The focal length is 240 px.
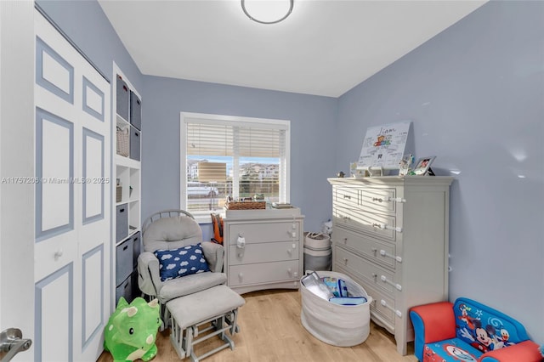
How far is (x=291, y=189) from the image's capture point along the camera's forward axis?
3482 millimetres

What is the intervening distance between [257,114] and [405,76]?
177 centimetres

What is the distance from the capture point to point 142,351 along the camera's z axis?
1707mm

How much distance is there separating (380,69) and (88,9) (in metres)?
2.67

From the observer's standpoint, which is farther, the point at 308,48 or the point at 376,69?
the point at 376,69

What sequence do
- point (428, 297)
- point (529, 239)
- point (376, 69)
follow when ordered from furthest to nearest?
point (376, 69), point (428, 297), point (529, 239)

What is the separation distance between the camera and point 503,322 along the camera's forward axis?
5.10ft

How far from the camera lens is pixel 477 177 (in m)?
1.78

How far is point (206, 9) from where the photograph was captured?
1.80m

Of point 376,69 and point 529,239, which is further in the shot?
point 376,69

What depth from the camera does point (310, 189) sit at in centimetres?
355

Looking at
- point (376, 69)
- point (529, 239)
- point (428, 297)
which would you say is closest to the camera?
point (529, 239)

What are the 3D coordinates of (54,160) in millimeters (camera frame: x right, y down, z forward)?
(-1123, -108, 1254)

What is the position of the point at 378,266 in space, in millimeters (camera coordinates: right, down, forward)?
(912, 730, 2074)

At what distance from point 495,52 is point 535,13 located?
0.25m

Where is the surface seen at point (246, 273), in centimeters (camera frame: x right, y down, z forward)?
(-29, 102, 269)

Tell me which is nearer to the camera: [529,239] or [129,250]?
[529,239]

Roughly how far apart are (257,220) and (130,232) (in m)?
1.32

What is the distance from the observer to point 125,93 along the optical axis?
2264 millimetres

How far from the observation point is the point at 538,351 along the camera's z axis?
1353mm

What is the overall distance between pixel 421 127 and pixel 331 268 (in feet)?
5.86

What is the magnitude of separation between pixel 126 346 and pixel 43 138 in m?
1.46

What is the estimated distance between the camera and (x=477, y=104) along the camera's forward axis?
1792 mm
